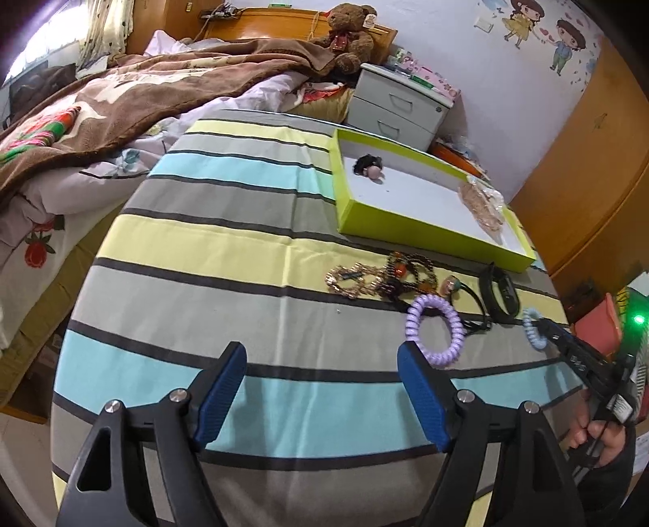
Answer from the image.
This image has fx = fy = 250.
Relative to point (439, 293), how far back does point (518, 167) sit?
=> roughly 82.5 cm
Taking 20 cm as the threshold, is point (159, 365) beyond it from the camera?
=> no
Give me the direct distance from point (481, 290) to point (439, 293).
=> roughly 6.2 cm
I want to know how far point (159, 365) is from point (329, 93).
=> roughly 108.0 cm
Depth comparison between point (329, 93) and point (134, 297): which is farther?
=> point (329, 93)
